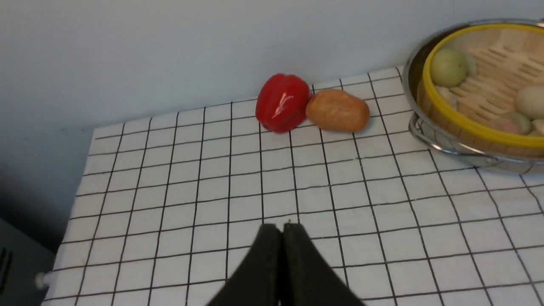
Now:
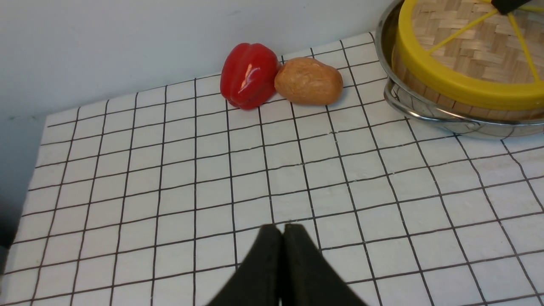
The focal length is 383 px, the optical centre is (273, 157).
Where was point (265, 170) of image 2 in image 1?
[294, 189]
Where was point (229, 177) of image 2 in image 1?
[260, 194]
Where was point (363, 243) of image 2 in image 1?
[385, 263]
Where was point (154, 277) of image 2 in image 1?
[189, 282]
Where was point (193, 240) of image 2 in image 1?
[225, 250]
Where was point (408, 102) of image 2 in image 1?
[431, 135]
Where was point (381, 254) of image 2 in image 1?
[402, 274]
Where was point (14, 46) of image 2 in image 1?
[74, 65]
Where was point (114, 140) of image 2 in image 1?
[156, 154]
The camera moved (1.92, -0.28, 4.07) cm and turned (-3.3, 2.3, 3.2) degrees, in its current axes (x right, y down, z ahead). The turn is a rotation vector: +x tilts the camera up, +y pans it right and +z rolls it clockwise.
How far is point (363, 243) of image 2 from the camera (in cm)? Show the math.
In image 1: (385, 263)
Lens distortion: small
With the camera's turn undone = (385, 263) rotated by (3.3, -2.3, -3.2) degrees = (372, 233)
Disparity in y = 233 − 243 = -10 px
Pixels from centre = 233 − 157 = 76 px
Depth = (focal length × move down − pixels from centre × move ahead) ÷ disparity = (383 × (-0.28) − 76 × 4.07) ÷ (-10) = (-107.24 − 309.32) ÷ (-10) = -416.56 ÷ (-10) = 41.7 cm
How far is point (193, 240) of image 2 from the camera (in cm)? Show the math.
In image 1: (225, 250)
Lens distortion: small
With the camera's turn undone = (225, 250) rotated by (3.3, -2.3, -3.2) degrees = (215, 230)
Disparity in x = 215 − 193 = 22 px
Pixels from centre = 215 − 273 = -58 px
Depth = (focal length × move right − pixels from centre × move ahead) ÷ disparity = (383 × 1.92 − (-58) × 4.07) ÷ 22 = (735.36 − (-236.06)) ÷ 22 = 971.42 ÷ 22 = 44.2 cm
